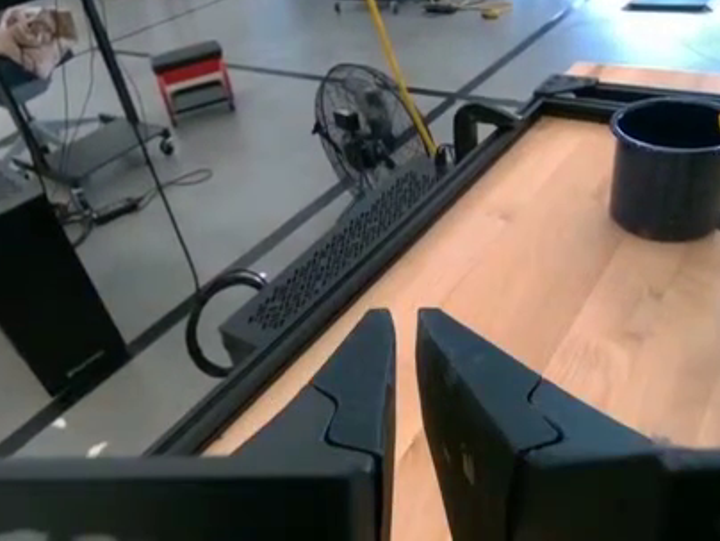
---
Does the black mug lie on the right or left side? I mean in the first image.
right
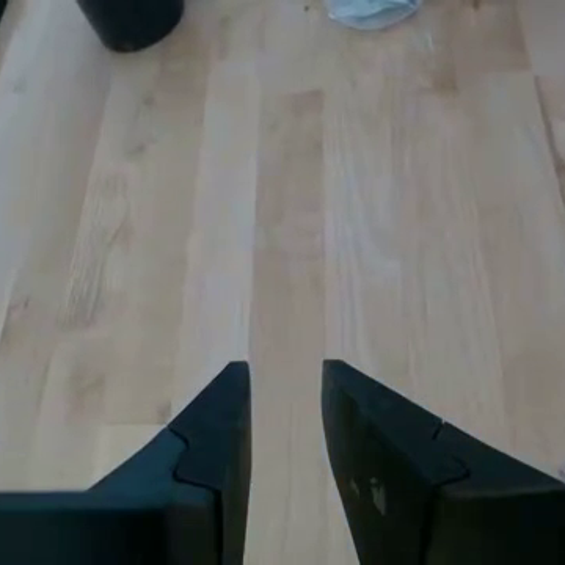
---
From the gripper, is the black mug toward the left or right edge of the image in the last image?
left
